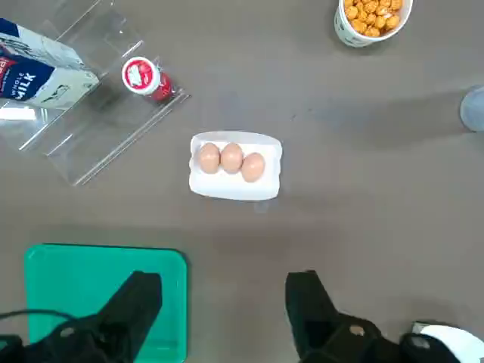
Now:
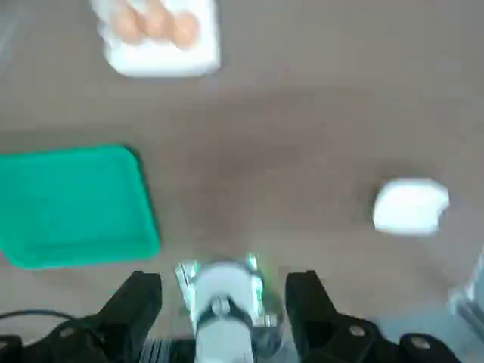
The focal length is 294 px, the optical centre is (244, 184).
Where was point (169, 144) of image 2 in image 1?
[218, 254]
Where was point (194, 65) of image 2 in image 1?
[256, 194]
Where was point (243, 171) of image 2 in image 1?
[281, 289]
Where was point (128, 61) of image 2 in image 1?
[202, 184]
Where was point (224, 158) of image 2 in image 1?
[266, 274]
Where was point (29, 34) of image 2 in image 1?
[129, 154]
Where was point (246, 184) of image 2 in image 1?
[281, 302]
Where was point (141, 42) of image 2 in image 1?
[216, 172]
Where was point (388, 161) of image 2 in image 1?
[420, 297]
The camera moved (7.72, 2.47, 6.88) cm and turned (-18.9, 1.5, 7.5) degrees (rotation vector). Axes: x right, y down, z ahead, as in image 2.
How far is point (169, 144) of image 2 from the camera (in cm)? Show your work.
Match in image 1: (218, 254)
Lens distortion: small
Corrected for the turn = (218, 254) rotated by (18.9, -1.5, -7.5) degrees = (214, 159)
Disparity in x = 214 - 169 = 45 px
Pixels from centre = 214 - 244 = -30 px
Depth = (focal length * move right - pixels from centre * move ahead) / disparity = (294 * 7.72 - (-30) * 6.88) / 45 = (2269.68 - (-206.4)) / 45 = 2476.08 / 45 = 55.0 cm
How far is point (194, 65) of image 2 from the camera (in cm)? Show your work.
Match in image 1: (256, 194)
Lens distortion: small
Corrected for the turn = (256, 194) rotated by (18.9, -1.5, -7.5) degrees = (243, 93)
Disparity in x = 243 - 194 = 49 px
Pixels from centre = 243 - 244 = -1 px
Depth = (focal length * move right - pixels from centre * move ahead) / disparity = (294 * 7.72 - (-1) * 6.88) / 49 = (2269.68 - (-6.88)) / 49 = 2276.56 / 49 = 46.5 cm
